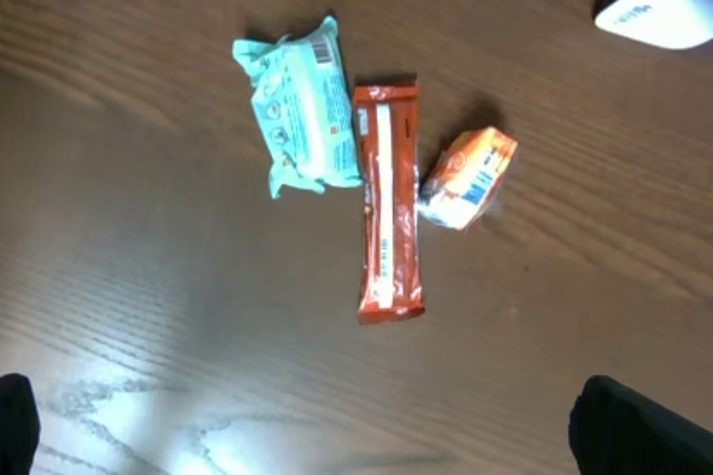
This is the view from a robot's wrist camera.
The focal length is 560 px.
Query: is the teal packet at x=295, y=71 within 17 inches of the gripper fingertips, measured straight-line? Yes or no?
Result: Yes
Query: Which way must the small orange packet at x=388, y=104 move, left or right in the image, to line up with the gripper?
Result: Left
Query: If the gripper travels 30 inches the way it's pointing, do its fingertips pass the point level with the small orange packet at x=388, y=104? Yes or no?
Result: Yes
